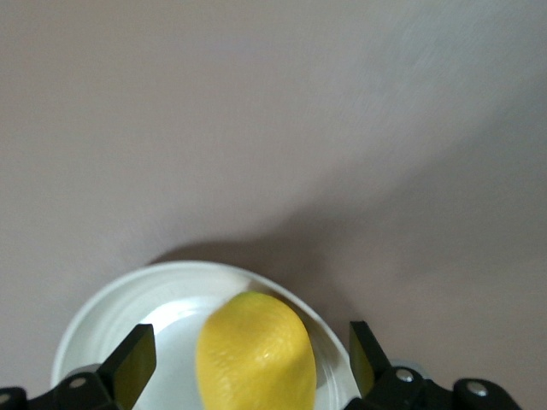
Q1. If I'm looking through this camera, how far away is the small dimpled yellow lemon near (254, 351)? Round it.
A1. Somewhere near 6 in.

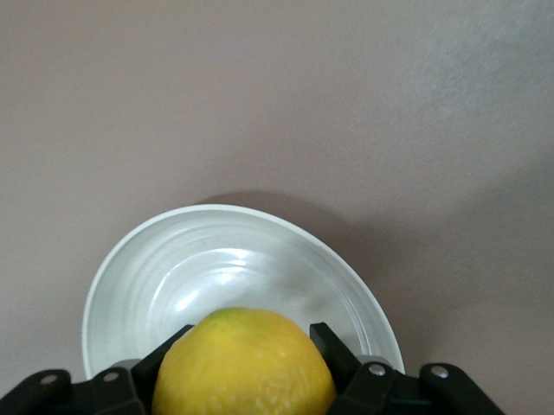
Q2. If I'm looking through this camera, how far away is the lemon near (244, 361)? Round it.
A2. Somewhere near 4 in.

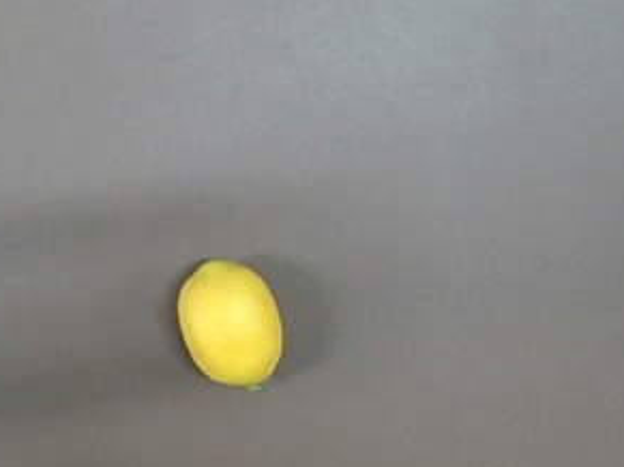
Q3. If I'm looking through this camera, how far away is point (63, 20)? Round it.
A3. Somewhere near 21 in.

